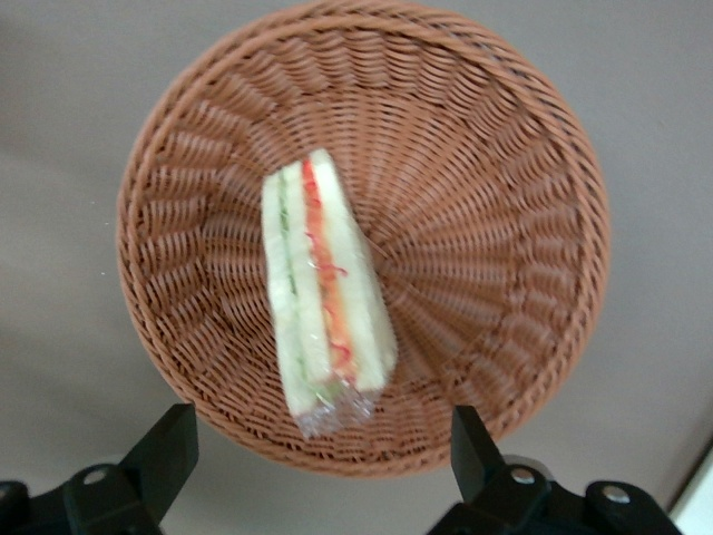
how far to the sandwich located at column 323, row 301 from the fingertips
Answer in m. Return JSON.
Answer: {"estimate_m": 0.064}
